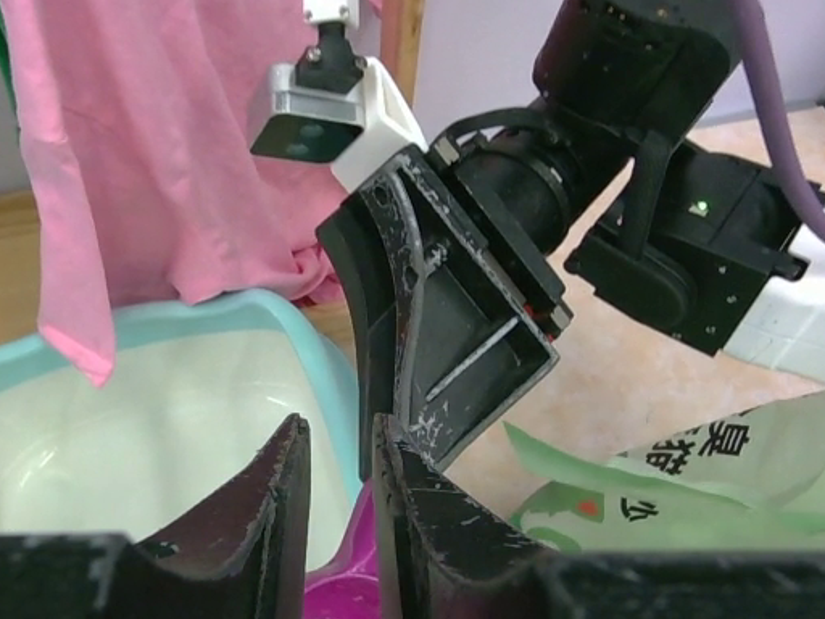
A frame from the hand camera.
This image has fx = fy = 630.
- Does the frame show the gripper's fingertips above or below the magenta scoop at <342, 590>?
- Above
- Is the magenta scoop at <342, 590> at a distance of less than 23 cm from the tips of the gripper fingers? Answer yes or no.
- Yes
